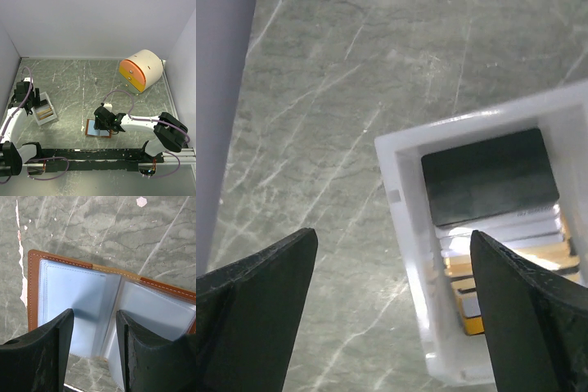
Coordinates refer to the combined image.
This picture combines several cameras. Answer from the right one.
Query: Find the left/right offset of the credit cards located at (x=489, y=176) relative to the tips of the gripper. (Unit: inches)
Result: right: 2 in
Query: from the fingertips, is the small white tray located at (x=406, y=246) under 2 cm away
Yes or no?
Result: no
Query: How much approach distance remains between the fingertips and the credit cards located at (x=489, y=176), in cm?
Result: around 8 cm
